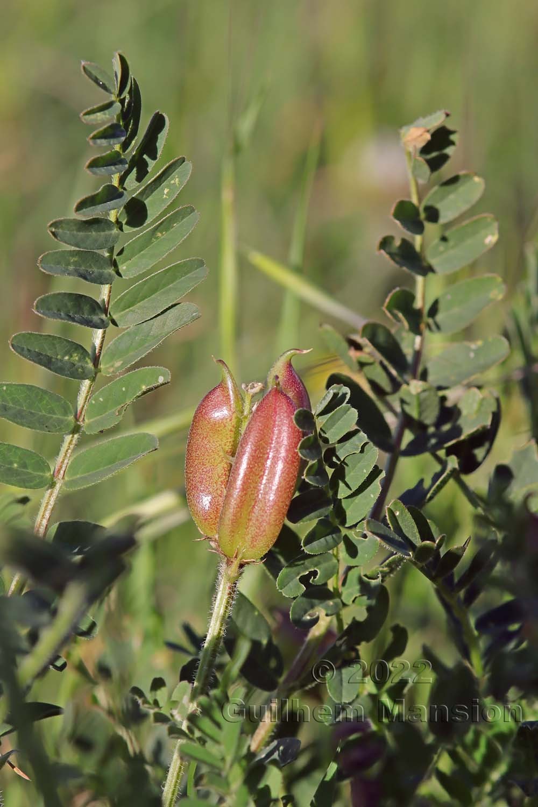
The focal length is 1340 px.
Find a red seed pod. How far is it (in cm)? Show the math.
Pixel: (212, 451)
Edge pixels: (201, 532), (225, 364)
Size in the image = √((225 − 201)² + (532 − 364)²) = 170 px
Actual size ≈ 2.3 cm
Depth = focal length × actual size / size in the image = 1340 × 2.3 / 170 = 18.1 cm
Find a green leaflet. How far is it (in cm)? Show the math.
Pixel: (145, 338)
Edge pixels: (101, 367), (195, 305)
Size in the image = √((195 − 101)² + (367 − 305)²) = 113 px
Actual size ≈ 1.7 cm
Depth = focal length × actual size / size in the image = 1340 × 1.7 / 113 = 20.2 cm
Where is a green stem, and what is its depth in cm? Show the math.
Pixel: (78, 425)
Edge pixels: (20, 593), (117, 174)
Size in the image = √((117 − 20)² + (593 − 174)²) = 430 px
Actual size ≈ 6.3 cm
Depth = focal length × actual size / size in the image = 1340 × 6.3 / 430 = 19.6 cm
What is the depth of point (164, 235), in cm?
20.3
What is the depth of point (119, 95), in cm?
19.7
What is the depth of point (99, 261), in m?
0.200
